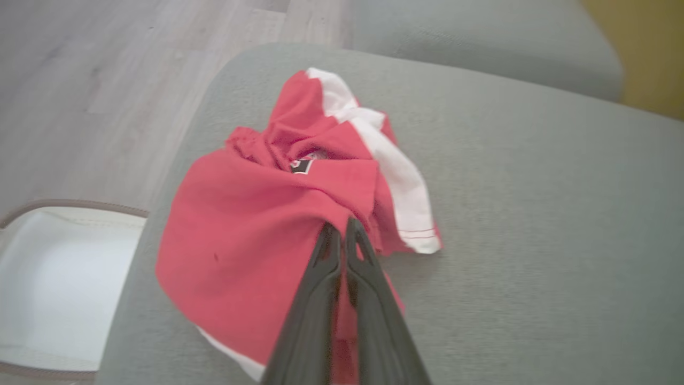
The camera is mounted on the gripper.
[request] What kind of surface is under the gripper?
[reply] It is a grey-green, fabric-covered surface that looks like a padded seat.
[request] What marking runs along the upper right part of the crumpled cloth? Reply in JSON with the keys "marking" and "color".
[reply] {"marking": "broad stripe", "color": "white"}
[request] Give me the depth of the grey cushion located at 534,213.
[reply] approximately 23.4 cm
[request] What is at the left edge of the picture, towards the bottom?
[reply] A white container with a beige rim
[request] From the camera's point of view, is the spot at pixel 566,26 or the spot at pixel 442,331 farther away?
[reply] the spot at pixel 566,26
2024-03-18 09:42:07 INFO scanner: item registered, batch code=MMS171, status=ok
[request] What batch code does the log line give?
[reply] The batch code in the log line is MMS171.
